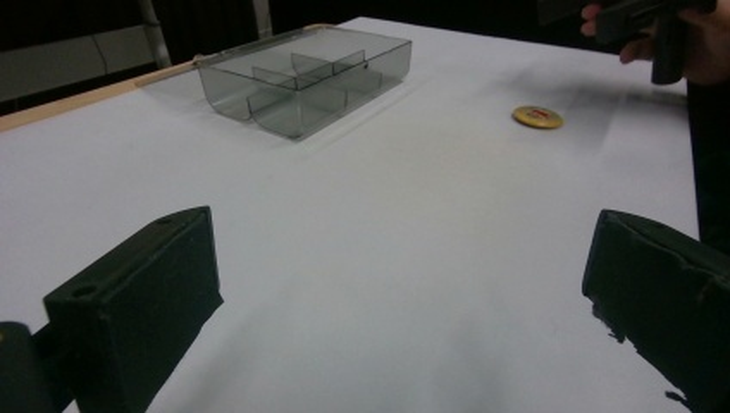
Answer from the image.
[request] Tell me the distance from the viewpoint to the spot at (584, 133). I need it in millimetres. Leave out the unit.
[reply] 330
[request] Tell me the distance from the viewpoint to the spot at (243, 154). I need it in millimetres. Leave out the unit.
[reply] 297
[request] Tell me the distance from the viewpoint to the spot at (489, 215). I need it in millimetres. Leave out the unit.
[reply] 239
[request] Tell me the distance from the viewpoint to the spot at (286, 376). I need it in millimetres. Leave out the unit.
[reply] 155
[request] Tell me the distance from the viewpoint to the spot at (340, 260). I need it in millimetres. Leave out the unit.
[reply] 206
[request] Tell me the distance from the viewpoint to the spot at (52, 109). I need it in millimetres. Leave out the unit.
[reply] 356
